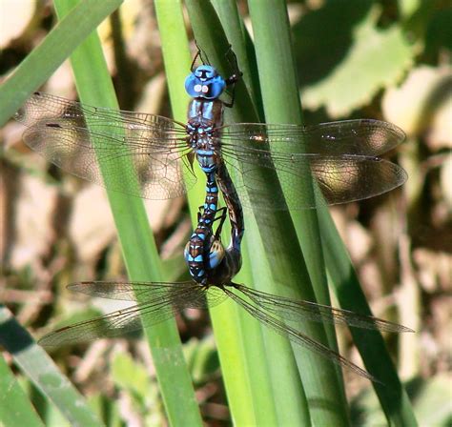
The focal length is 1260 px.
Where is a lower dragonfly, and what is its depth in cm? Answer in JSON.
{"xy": [211, 294], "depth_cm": 29.5}
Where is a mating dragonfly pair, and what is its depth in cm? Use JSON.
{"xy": [175, 175], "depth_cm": 30.5}
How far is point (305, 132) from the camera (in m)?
0.27
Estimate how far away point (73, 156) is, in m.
0.30
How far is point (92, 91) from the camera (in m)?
0.28
